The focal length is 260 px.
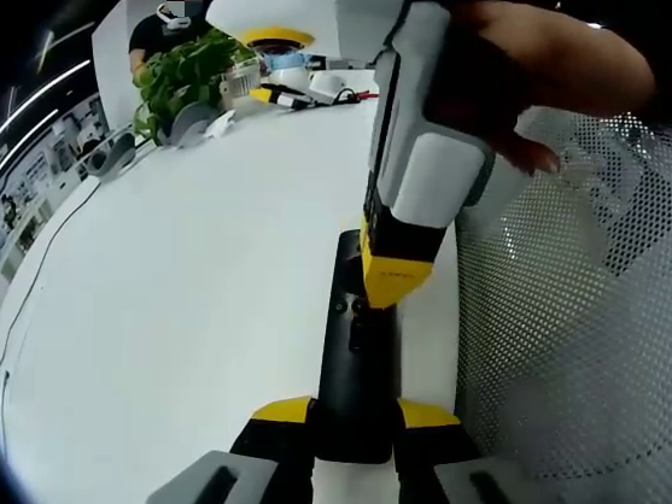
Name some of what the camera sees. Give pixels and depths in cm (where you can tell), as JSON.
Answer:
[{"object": "white tabletop", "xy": [175, 312], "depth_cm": 16.5}, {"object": "remote", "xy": [356, 361], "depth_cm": 11.1}, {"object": "plant", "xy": [187, 77]}]

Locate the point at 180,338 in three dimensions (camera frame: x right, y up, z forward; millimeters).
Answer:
(-113, -58, 150)

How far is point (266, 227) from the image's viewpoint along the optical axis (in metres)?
0.221

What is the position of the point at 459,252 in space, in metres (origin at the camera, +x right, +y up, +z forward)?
(0.100, 0.001, 0.191)

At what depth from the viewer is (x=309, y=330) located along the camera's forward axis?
0.495 ft

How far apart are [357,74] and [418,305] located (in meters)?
1.177

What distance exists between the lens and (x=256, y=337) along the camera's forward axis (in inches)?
5.89

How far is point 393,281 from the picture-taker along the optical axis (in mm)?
99

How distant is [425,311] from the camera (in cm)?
15.3

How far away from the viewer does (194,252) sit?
20.9 cm

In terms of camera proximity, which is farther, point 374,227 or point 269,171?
point 269,171

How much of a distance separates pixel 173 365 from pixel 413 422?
0.154m

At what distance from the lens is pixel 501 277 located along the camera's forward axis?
0.139 meters

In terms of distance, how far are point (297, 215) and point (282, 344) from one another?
4.82 inches

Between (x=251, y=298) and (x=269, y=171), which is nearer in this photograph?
(x=251, y=298)

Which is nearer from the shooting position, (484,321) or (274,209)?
(484,321)

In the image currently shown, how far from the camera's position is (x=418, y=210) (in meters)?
0.067

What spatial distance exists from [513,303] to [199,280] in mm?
225
